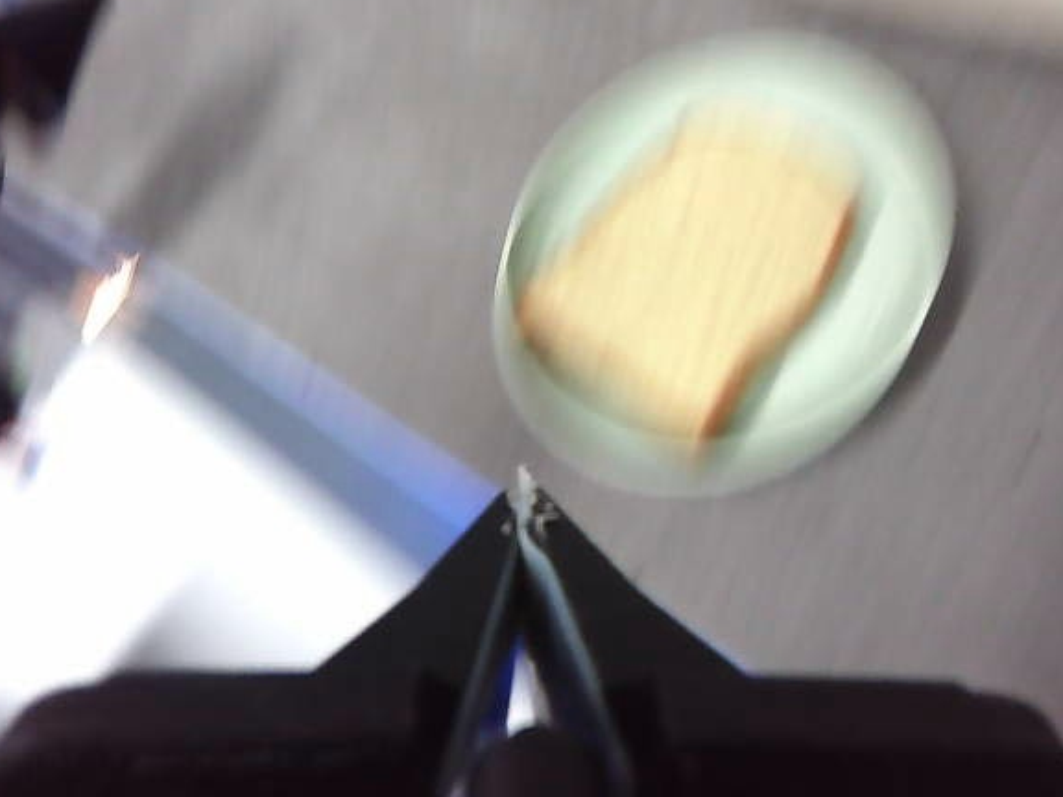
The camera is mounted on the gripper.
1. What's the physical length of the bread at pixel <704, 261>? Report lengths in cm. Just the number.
15.9
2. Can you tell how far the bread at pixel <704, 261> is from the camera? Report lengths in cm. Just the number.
37.4
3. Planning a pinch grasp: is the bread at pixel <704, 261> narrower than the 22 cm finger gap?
yes
